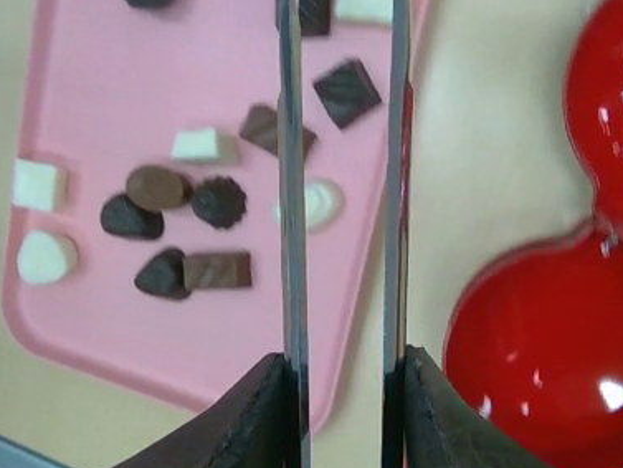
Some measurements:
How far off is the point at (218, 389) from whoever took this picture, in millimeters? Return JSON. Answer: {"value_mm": 373}
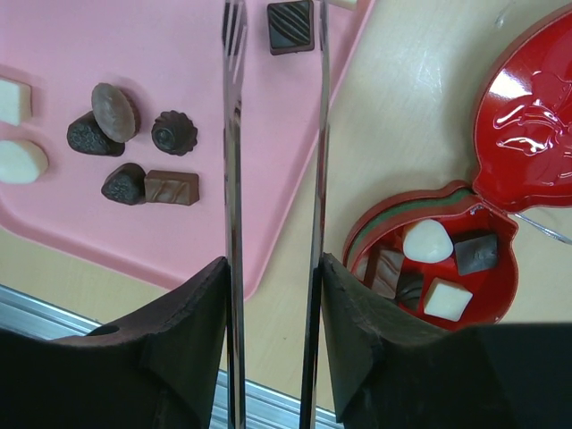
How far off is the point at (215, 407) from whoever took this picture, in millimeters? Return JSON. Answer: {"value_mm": 98}
